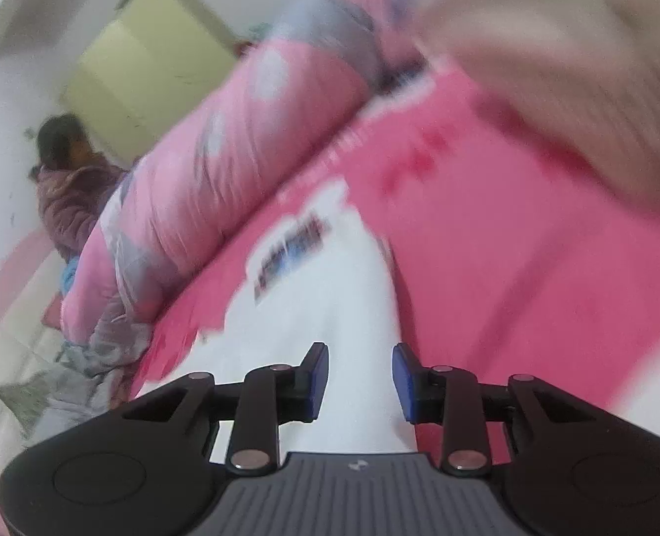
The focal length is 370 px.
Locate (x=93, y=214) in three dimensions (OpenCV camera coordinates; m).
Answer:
(-0.731, -0.163, 0.960)

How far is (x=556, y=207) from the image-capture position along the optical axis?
234 millimetres

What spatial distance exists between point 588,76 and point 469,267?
0.164m

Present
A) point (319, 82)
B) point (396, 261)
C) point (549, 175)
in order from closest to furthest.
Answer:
point (549, 175) < point (396, 261) < point (319, 82)

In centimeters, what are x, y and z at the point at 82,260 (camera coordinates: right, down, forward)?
(-57.8, -1.7, 71.9)

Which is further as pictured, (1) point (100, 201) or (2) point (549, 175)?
(1) point (100, 201)

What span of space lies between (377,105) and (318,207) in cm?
28.8

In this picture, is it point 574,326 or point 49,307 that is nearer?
point 574,326

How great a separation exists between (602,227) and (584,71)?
110 mm

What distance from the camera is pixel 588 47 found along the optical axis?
0.116 meters

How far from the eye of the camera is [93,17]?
6.235 ft

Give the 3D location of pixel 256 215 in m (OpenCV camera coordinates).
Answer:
(-0.144, -0.102, 0.705)

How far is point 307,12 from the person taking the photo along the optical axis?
1.963ft

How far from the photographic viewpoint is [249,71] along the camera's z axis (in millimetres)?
645

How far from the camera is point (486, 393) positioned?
0.088 metres

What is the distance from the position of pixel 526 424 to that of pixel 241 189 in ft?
2.193

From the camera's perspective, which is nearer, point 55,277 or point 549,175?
point 549,175

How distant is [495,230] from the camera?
0.268 m

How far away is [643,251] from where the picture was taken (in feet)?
0.523

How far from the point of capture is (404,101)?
0.589m

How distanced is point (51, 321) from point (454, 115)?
64.59 inches

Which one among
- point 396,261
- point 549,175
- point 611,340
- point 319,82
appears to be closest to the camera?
point 611,340

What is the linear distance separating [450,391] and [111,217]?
0.828 meters
